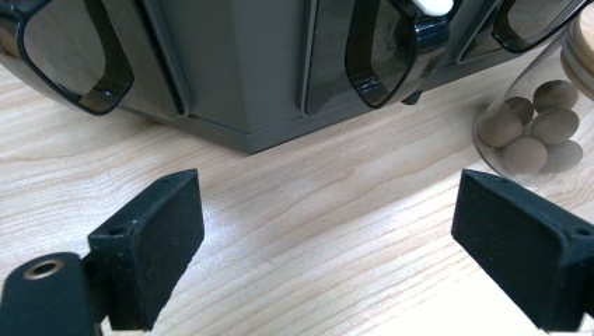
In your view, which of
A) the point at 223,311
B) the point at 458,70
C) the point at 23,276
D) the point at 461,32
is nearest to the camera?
the point at 23,276

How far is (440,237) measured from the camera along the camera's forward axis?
0.176 m

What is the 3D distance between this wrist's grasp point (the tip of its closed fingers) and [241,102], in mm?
57

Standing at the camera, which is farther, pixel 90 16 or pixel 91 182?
pixel 91 182

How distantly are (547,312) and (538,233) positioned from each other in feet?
0.055

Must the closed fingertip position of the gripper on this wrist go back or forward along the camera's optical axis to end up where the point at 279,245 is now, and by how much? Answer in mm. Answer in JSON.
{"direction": "forward", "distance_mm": 55}

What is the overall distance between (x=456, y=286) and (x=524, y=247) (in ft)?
0.367

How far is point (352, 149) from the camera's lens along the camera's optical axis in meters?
0.199

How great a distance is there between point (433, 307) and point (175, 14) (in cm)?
18.0

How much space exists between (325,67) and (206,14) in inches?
2.17

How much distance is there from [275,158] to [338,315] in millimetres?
96

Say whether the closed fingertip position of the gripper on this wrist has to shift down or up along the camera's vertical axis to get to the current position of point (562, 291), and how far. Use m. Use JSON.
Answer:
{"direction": "down", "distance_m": 0.019}

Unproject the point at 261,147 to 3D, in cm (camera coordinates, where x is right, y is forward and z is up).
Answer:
(-2.0, 17.9, 1.2)

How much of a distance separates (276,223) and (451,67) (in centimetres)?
15.7

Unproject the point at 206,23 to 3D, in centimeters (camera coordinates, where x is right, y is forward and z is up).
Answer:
(-3.1, 10.5, 5.0)

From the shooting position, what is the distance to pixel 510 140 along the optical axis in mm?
184

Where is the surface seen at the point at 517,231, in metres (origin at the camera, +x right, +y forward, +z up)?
(0.052, 0.070, -0.015)

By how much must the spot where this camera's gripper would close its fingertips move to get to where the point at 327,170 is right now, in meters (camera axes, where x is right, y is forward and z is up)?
(0.009, 0.078, 0.005)

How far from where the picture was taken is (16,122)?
189 mm

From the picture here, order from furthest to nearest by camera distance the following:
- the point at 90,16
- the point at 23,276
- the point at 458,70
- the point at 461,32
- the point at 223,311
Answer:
1. the point at 458,70
2. the point at 461,32
3. the point at 223,311
4. the point at 90,16
5. the point at 23,276

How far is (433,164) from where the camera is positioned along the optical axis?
198mm

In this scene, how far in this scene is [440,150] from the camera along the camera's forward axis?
203mm

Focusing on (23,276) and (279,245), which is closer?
(23,276)

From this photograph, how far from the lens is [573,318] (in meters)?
0.063

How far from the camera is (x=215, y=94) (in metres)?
0.140

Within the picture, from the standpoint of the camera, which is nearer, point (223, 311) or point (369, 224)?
point (223, 311)

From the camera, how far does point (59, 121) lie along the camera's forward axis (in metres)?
0.191
